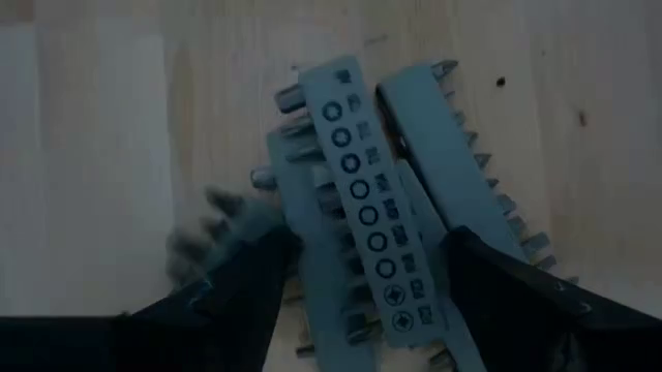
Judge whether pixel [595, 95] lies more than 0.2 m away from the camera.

no

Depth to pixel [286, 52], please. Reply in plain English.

Its depth is about 0.118 m.

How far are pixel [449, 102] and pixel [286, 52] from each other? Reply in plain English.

Roughly 0.061 m in a straight line.

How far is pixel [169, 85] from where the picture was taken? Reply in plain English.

Estimated at 0.117 m.

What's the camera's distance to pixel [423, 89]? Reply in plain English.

0.111 m from the camera.

